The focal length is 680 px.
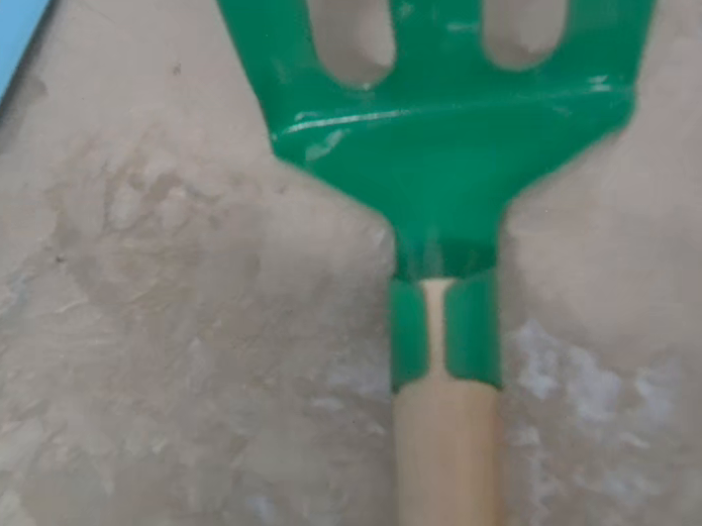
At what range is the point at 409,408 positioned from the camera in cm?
11.7

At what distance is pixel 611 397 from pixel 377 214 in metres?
0.058

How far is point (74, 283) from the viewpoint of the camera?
6.09 inches

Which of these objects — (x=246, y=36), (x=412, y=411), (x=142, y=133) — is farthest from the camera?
(x=142, y=133)

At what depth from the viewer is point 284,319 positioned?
0.142 m

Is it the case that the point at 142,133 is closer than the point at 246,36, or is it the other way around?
the point at 246,36

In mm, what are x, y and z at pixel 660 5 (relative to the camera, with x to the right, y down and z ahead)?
(65, -49, 147)

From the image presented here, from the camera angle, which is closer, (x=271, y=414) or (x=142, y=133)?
(x=271, y=414)

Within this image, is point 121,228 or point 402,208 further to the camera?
point 121,228

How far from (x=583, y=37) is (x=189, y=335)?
95 millimetres

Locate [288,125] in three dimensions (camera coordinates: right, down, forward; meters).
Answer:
(-0.012, -0.024, 0.135)

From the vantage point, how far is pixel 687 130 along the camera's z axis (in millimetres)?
138

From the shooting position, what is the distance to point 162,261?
15.1cm

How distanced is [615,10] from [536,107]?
0.021 metres

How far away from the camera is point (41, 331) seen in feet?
0.502

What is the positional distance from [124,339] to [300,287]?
4.0cm

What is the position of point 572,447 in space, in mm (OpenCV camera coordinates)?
(42, 33, 124)

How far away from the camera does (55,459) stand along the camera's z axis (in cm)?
14.3

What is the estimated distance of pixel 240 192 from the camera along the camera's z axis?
6.01 inches

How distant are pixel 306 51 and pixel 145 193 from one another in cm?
4.9

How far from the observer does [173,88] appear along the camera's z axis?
164 mm

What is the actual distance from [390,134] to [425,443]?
5.4 cm

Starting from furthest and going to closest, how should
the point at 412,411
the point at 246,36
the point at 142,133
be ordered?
the point at 142,133
the point at 246,36
the point at 412,411
